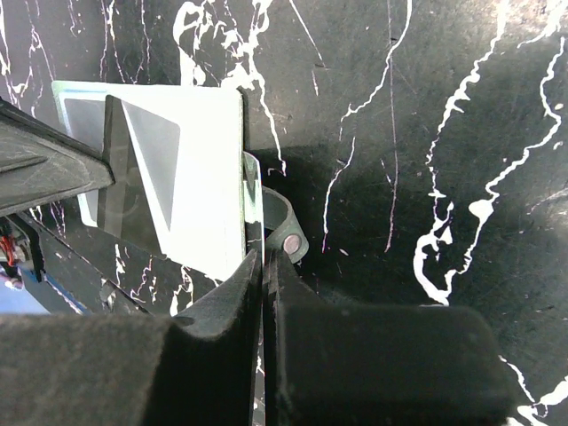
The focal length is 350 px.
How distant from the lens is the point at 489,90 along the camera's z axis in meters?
0.10

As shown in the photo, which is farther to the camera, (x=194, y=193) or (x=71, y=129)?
(x=71, y=129)

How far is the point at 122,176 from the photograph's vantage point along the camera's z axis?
0.675ft

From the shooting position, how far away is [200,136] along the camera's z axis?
173mm

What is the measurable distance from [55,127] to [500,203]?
11.40 inches

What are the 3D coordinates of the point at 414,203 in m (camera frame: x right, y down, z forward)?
(0.048, -0.005, 0.130)

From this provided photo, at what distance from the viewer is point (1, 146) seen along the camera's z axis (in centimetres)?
18.5

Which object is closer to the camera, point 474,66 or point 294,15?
point 474,66

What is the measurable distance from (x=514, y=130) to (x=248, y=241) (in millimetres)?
123

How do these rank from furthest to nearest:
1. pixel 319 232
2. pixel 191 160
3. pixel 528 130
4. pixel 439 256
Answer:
1. pixel 191 160
2. pixel 319 232
3. pixel 439 256
4. pixel 528 130

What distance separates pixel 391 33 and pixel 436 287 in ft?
0.31

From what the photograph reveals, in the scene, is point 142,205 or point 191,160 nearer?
point 191,160

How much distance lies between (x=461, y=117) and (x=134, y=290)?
10.00 inches

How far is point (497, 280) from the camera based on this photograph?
0.12 metres

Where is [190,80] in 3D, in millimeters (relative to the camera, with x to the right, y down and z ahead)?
(-46, -67, 170)

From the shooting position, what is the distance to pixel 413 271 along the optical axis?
0.14m

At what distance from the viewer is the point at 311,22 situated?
129mm

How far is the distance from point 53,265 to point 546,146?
0.42m

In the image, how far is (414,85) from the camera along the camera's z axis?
0.383 feet

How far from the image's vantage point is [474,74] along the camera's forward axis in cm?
10.6

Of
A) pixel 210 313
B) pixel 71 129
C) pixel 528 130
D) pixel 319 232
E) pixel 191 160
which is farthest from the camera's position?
pixel 71 129

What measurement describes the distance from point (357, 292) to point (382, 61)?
0.312ft

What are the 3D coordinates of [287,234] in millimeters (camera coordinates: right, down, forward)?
(1, 8, 153)
